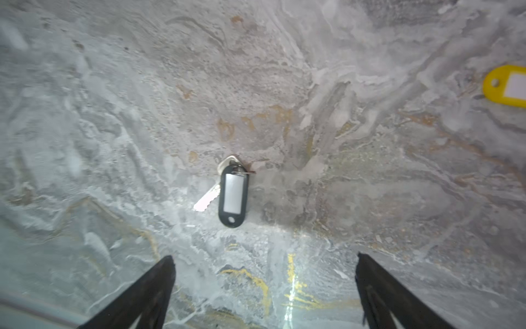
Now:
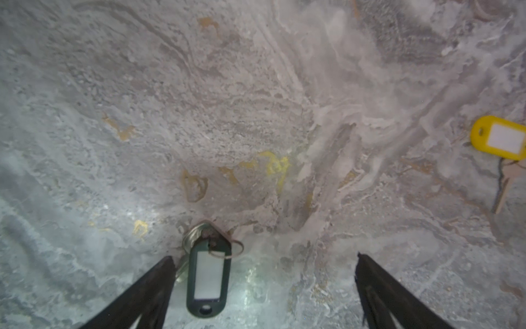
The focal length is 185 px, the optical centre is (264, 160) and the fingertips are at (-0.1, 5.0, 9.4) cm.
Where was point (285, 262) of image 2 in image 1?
[290, 195]
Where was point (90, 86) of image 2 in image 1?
[170, 67]
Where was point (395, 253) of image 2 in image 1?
[396, 202]
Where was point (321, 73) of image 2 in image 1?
[318, 43]
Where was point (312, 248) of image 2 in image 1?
[313, 186]
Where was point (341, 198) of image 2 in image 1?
[338, 145]
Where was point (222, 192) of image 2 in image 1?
[243, 135]
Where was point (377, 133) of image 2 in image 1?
[372, 89]
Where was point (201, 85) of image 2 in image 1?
[231, 61]
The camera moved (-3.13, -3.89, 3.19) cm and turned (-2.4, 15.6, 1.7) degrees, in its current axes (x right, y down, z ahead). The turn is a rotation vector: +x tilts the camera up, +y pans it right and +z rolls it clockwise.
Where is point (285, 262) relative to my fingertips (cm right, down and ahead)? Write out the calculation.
Same point in image 1: (290, 195)
Lens distortion: small
Corrected for the turn = (290, 195) rotated by (2.4, -15.6, -1.7) degrees = (240, 187)
Shift in y = 187 - 262 = -75 px
Pixels from centre = 187 - 160 = 27 px
Depth = (focal length * move down - pixels from centre * move ahead) / shift = (185 * (-3.89) - 27 * 3.19) / (-75) = (-719.65 - 86.13) / (-75) = -805.78 / (-75) = 10.7 cm
Right of the camera: about 1.2 cm
Down from the camera: about 5.5 cm
From the fingertips = (right, down, depth) - fingertips = (1.2, 5.5, 10.7) - (-0.1, 5.0, 9.4) = (1.3, 0.5, 1.3) cm
If I closed now, would that point be between the fingertips? maybe
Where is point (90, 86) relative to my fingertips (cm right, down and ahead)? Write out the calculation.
Same point in image 1: (170, 67)
Lens distortion: small, but non-square pixels can throw off triangulation
Estimated depth: about 8.4 cm
Right of the camera: about -7.9 cm
Down from the camera: about -3.1 cm
From the fingertips = (right, down, depth) - fingertips = (-7.9, -3.1, 8.4) - (-0.1, 5.0, 9.4) = (-7.8, -8.1, -1.0) cm
If I closed now, would that point be between the fingertips? no
